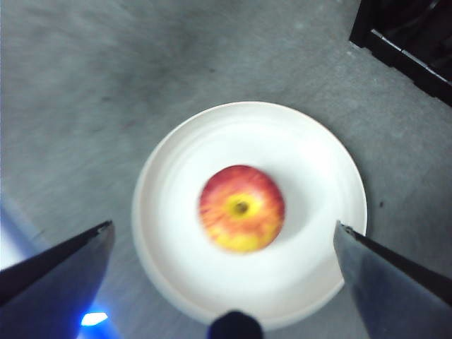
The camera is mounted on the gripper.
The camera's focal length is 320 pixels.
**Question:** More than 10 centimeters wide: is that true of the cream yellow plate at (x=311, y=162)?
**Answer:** yes

